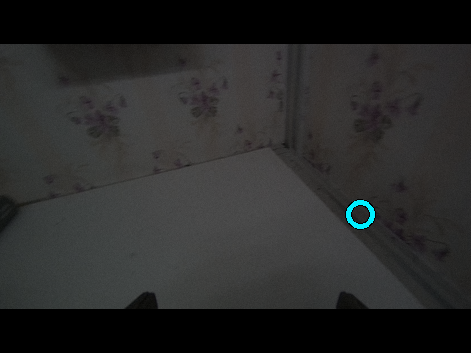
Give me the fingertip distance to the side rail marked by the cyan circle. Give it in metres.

about 0.342 m

